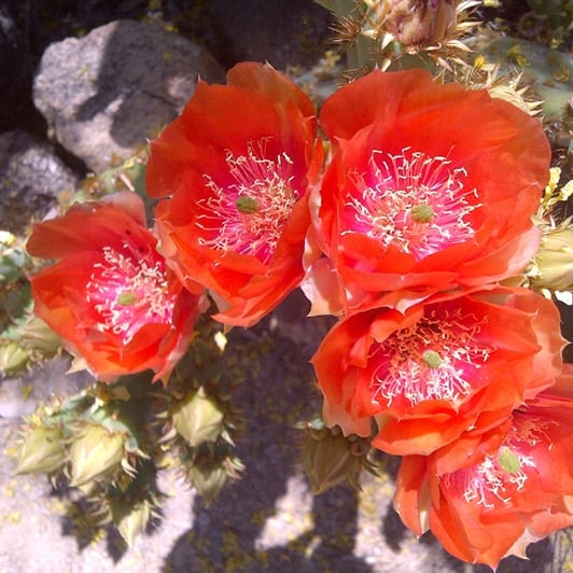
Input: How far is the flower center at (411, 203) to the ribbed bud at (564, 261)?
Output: 5 cm.
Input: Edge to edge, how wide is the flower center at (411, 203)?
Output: 4 cm.
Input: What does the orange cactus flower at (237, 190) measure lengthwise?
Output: 8 cm.
